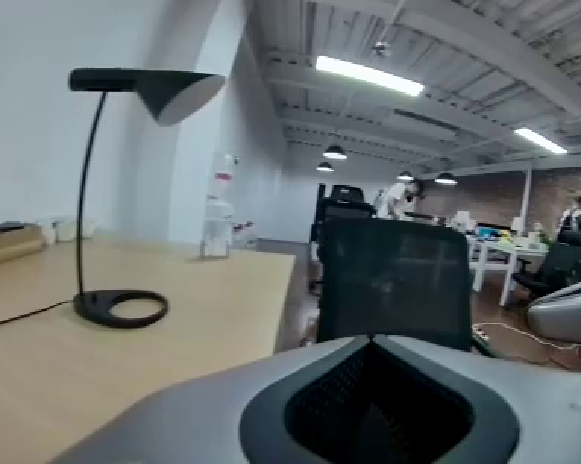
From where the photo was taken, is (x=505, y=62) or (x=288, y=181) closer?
(x=505, y=62)

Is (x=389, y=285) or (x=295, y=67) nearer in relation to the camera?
(x=389, y=285)

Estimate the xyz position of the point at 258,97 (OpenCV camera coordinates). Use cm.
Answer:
(-56.5, -198.5, 327.0)

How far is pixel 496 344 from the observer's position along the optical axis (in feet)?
4.14

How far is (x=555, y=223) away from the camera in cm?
238.5

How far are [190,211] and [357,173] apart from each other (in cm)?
397.8

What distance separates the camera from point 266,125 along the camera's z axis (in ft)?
12.86

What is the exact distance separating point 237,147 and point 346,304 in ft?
9.15

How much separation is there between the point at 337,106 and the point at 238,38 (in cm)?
299.6

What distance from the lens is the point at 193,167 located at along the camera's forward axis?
1528 mm

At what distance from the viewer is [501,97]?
82.84 inches

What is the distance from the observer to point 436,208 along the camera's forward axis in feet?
14.69

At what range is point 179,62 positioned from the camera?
3.980 feet

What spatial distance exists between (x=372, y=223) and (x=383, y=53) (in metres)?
1.94

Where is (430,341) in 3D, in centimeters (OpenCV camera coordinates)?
(39.2, 33.8, 55.3)

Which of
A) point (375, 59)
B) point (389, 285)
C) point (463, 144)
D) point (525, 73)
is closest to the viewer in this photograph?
point (389, 285)

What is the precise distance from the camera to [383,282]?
23.91 inches

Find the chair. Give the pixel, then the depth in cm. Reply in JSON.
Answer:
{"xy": [395, 282], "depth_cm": 60.4}
